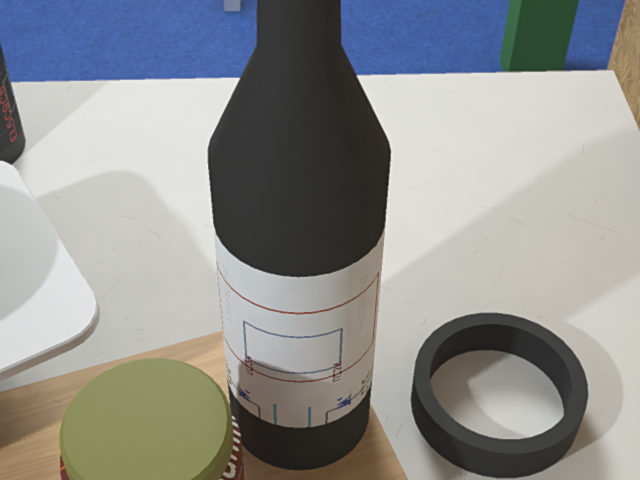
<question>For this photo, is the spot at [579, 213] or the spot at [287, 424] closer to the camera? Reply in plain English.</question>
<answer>Pretty sure it's the spot at [287, 424].</answer>
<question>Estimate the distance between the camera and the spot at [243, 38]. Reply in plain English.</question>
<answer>I'd say 2398 millimetres.</answer>
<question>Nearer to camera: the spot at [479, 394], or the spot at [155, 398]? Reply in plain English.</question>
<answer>The spot at [155, 398], I think.</answer>
